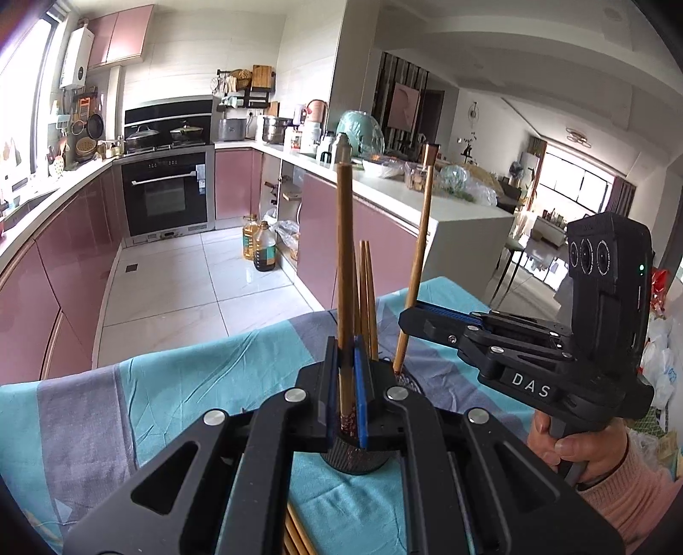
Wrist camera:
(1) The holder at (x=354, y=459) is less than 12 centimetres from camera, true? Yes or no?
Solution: No.
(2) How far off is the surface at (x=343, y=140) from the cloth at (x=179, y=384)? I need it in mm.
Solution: Straight line: 1218 millimetres.
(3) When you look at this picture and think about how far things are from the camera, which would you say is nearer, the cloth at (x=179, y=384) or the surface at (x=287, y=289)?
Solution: I'd say the cloth at (x=179, y=384).
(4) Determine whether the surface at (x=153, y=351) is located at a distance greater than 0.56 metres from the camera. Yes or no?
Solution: Yes.
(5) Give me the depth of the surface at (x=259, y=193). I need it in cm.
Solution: 196.1 centimetres or so.
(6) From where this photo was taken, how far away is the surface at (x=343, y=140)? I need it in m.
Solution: Around 1.154 metres.
